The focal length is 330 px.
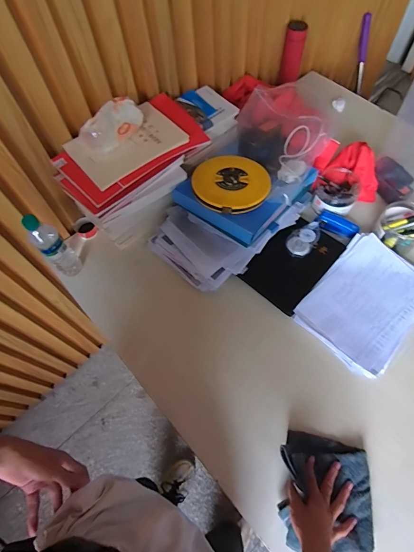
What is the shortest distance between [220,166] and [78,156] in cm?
32.8

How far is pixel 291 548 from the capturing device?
1.927 ft

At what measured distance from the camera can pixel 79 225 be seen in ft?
3.04

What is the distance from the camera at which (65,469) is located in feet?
1.67

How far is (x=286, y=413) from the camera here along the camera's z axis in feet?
2.32

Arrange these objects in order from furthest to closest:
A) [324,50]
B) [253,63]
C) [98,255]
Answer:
1. [324,50]
2. [253,63]
3. [98,255]

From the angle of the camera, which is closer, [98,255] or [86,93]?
[86,93]

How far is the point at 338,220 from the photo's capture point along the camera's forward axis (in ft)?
3.02

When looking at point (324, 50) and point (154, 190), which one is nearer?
point (154, 190)

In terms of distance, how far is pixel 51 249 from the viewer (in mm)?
748

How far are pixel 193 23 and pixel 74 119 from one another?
1.238 ft

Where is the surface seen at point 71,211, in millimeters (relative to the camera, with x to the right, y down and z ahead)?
(-367, -175, 890)

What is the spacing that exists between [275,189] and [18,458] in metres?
0.72

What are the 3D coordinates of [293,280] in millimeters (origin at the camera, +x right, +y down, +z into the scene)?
(219, 10, 832)

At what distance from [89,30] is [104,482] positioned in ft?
2.72

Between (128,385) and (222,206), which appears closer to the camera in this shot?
(222,206)

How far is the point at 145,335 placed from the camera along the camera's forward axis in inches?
32.20

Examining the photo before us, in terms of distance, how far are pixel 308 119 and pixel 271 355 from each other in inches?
25.12

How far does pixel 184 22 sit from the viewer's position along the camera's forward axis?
779mm

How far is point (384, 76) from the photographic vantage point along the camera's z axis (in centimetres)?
229.3

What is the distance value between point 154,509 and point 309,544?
25.4 cm

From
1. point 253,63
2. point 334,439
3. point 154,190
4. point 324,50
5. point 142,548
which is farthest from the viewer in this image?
point 324,50

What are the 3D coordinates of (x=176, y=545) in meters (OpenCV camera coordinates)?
(-0.045, 0.399, 0.485)
